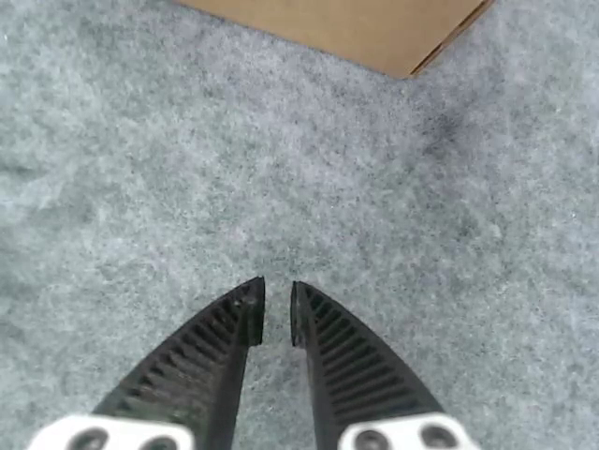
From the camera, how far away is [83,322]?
18.8cm

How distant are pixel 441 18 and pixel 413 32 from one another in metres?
0.01

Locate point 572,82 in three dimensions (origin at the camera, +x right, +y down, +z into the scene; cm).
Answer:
(15.6, -7.7, 24.0)

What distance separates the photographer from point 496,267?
224 millimetres

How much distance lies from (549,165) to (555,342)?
9.5 centimetres

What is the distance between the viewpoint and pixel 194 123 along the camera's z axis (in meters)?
0.20

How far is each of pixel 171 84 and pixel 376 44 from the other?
0.10 meters

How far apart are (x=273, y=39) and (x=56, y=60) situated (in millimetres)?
101

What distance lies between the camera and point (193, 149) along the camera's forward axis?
0.20 meters

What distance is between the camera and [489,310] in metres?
0.22

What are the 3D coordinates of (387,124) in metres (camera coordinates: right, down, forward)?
(0.048, -0.049, 0.219)

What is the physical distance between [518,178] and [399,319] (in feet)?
0.33

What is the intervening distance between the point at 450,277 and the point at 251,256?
10.3 cm

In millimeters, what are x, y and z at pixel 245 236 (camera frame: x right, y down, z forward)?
(-23, 8, 202)

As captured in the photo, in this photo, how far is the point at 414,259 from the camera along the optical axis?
0.22 metres

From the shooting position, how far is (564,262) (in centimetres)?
23.2

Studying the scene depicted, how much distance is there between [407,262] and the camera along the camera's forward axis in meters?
0.22

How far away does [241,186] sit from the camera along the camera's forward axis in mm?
204
